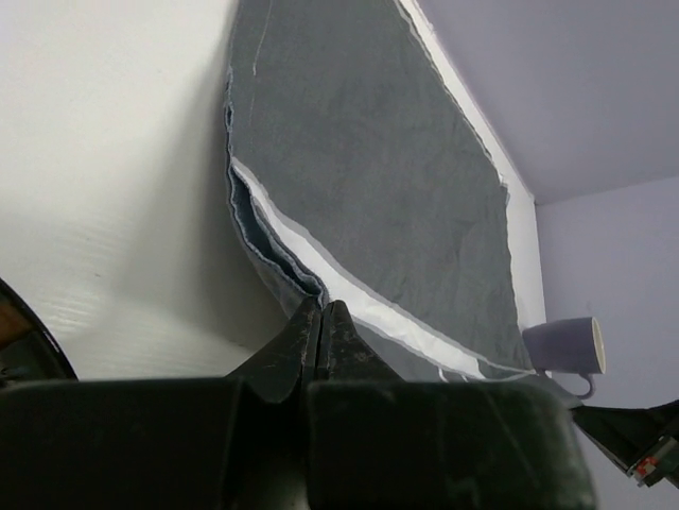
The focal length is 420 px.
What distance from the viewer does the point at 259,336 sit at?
21.9 centimetres

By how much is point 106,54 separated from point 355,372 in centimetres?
18.0

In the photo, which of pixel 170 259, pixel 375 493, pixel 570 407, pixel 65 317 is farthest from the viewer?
pixel 570 407

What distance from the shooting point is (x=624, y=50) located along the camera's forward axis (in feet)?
1.923

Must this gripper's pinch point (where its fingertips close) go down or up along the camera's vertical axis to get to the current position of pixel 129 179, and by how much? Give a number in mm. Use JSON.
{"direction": "up", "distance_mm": 51}

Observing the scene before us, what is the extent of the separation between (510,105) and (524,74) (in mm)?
65

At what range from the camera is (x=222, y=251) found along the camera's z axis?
0.687 ft

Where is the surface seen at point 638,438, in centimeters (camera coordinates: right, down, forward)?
(30.9, 18.5, 42.9)

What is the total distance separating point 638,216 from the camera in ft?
2.753

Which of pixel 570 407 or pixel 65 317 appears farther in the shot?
pixel 570 407

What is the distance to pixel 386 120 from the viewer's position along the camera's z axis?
0.374m

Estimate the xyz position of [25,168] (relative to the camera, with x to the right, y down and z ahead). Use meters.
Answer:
(-0.113, -0.033, 0.146)

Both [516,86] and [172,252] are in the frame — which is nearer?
[172,252]

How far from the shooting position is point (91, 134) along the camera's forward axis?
0.167m

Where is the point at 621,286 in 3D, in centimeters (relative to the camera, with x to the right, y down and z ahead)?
(55.5, 5.0, 81.8)

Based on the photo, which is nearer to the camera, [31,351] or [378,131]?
[31,351]

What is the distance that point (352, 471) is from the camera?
1.15 inches

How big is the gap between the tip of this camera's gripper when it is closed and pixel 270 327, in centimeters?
8.7

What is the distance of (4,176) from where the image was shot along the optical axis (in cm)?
14.1

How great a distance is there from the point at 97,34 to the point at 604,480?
0.936m

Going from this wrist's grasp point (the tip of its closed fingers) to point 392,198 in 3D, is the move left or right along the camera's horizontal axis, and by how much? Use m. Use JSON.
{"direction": "right", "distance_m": 0.049}

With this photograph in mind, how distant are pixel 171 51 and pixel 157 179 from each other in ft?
0.229

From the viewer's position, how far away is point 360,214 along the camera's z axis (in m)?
0.313

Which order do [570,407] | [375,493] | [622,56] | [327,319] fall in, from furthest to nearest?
[622,56] → [570,407] → [327,319] → [375,493]

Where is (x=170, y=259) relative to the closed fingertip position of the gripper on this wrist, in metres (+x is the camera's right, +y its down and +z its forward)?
(-0.071, -0.017, 0.036)

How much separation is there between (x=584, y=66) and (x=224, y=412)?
75.3 cm

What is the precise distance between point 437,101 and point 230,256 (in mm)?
367
